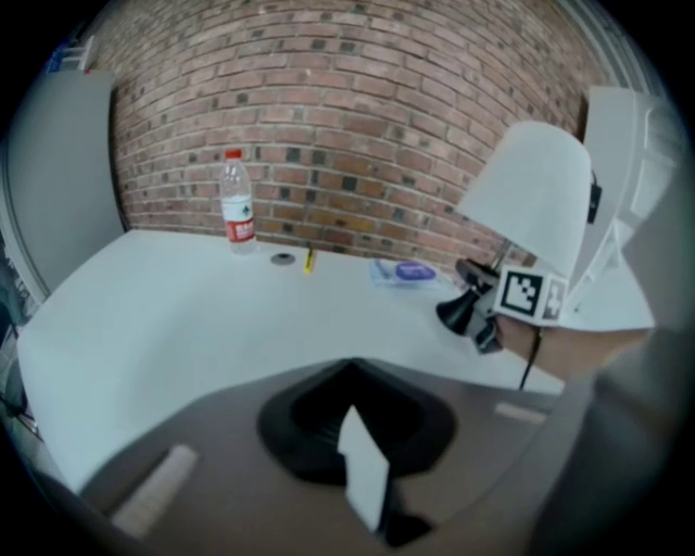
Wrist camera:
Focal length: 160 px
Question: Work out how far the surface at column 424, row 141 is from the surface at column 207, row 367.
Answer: 685 mm.

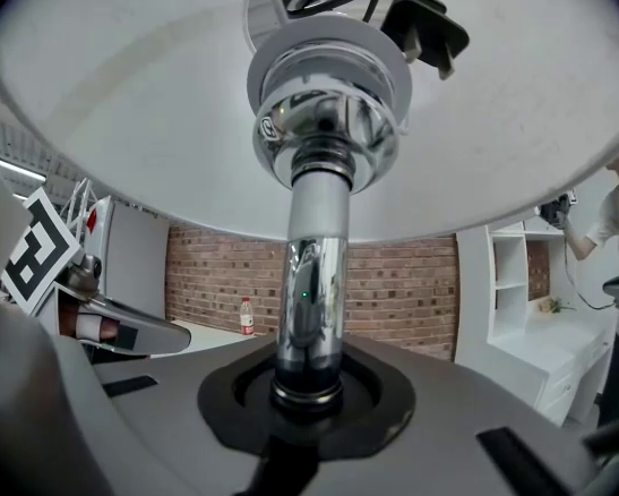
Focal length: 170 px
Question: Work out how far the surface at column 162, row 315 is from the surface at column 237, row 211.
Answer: 1595 mm.

